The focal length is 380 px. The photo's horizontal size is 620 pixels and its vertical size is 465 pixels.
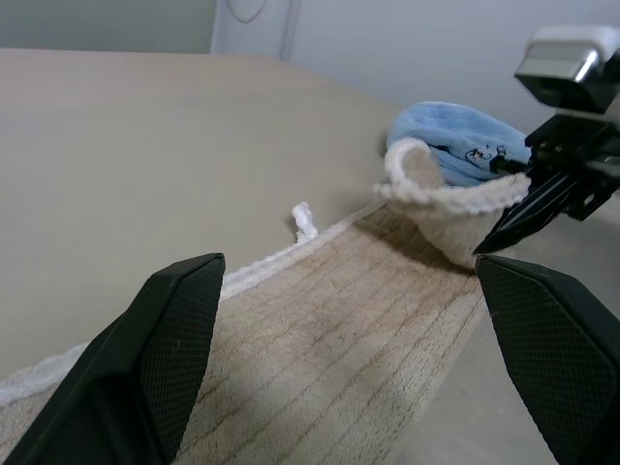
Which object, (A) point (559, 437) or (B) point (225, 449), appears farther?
(B) point (225, 449)

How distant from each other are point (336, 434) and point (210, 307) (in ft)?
0.287

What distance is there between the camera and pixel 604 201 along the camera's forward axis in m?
0.237

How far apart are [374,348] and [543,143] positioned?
17.0cm

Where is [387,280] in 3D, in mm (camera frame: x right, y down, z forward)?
(45, 27, 236)

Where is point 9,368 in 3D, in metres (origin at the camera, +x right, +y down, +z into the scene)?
(-0.119, 0.052, 0.147)

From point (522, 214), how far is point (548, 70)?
0.265 feet

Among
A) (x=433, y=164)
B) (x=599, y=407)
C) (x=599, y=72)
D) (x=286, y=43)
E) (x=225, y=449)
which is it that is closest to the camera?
(x=599, y=407)

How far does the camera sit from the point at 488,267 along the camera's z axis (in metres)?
0.100

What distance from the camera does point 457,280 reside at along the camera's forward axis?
10.26 inches

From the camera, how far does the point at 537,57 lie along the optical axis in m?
0.212

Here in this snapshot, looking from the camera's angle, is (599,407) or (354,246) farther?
(354,246)

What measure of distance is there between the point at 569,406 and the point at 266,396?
114mm

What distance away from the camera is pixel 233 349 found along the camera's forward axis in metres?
0.170

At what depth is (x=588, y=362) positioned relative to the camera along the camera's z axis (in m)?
0.063

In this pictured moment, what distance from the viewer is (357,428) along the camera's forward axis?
0.153m

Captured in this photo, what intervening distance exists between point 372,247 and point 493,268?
0.547 feet

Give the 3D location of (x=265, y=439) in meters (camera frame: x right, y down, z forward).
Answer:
(-0.018, 0.074, 0.140)

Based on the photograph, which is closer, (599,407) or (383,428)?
(599,407)

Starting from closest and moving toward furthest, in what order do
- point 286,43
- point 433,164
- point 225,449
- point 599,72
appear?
point 225,449
point 599,72
point 433,164
point 286,43

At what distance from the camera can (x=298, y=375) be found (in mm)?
166

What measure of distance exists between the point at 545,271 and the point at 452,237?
16.2 cm

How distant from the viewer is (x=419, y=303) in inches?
8.90
